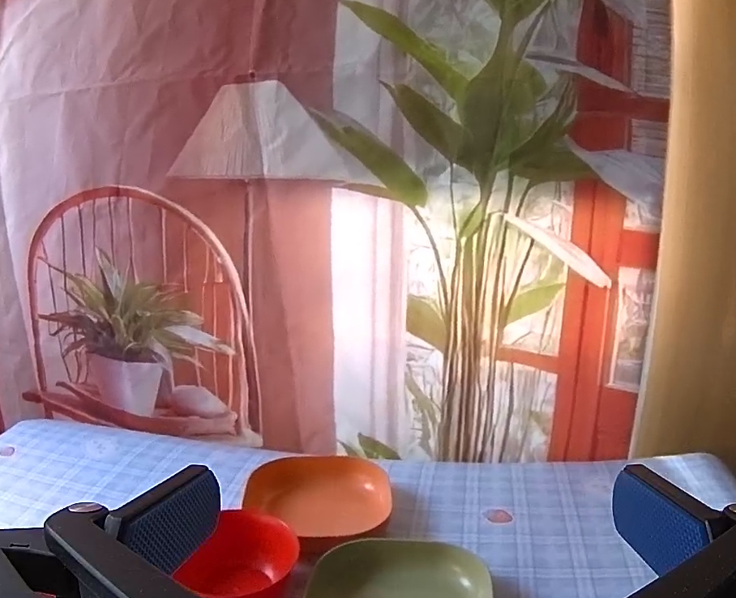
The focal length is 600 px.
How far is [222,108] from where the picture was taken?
724mm

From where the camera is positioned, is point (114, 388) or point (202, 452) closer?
point (202, 452)

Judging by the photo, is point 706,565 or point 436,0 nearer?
point 706,565

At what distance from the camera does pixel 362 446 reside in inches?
31.87

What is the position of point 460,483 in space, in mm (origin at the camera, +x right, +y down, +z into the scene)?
(101, 203, 645)

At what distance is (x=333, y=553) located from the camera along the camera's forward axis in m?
0.471

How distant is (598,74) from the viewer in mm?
614

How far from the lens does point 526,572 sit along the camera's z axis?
0.486 metres

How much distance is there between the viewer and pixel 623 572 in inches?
18.54

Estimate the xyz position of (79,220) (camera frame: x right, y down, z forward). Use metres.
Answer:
(-0.426, -0.117, 0.821)

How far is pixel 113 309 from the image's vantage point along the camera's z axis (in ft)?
2.758

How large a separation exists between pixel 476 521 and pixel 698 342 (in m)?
0.399

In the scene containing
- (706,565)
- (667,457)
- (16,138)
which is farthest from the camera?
(16,138)

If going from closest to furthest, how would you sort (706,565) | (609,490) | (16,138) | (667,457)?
(706,565), (609,490), (667,457), (16,138)

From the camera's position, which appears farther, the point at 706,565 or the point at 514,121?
the point at 514,121

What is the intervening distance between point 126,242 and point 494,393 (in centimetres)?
53.7

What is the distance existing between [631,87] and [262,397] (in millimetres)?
616

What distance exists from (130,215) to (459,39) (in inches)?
19.20

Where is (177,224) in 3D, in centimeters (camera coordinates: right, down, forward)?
(-25.4, -9.9, 78.0)

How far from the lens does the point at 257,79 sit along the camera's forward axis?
70.5cm

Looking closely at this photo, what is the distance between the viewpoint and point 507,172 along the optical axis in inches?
26.32

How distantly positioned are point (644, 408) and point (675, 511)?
2.191ft

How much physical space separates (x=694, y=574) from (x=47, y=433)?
84.6cm
